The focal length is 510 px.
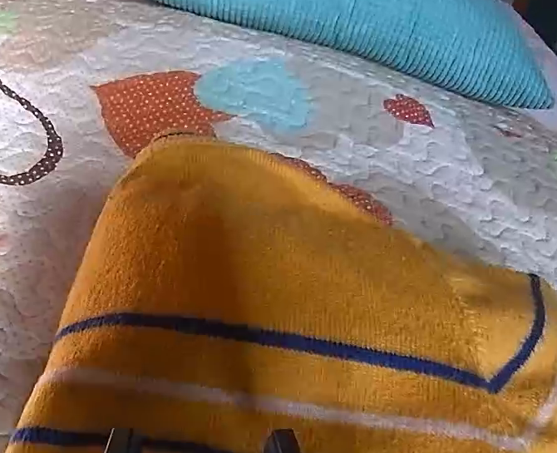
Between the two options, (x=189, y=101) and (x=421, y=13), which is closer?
(x=189, y=101)

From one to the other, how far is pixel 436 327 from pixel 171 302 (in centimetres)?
9.6

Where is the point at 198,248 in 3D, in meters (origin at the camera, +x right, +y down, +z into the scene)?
(-0.030, 0.008, 0.190)

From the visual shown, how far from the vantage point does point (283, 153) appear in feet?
1.106

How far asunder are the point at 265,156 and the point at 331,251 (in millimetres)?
78

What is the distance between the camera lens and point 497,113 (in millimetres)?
473

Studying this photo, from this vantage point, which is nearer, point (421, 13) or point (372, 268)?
point (372, 268)

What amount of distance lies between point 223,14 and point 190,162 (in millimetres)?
279

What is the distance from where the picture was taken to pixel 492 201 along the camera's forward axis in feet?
1.164

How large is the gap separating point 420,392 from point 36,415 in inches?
4.86

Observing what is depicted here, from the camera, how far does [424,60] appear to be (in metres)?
0.454

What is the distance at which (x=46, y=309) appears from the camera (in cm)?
21.1

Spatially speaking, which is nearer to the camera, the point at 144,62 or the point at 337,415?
the point at 337,415

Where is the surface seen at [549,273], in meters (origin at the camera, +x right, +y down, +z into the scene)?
(0.189, 0.025, 0.319)

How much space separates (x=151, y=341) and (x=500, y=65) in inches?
16.97

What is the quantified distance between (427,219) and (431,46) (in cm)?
21.1

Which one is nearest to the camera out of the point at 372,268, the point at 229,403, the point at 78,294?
the point at 229,403

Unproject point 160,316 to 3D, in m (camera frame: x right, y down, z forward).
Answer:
(-0.039, 0.030, 0.164)

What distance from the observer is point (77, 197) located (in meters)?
0.272

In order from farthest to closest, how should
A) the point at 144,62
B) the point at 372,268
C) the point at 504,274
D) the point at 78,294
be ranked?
the point at 144,62, the point at 504,274, the point at 372,268, the point at 78,294

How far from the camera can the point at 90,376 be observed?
14.3 cm

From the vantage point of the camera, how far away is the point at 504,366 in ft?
0.561

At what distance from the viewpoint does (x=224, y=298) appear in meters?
0.174
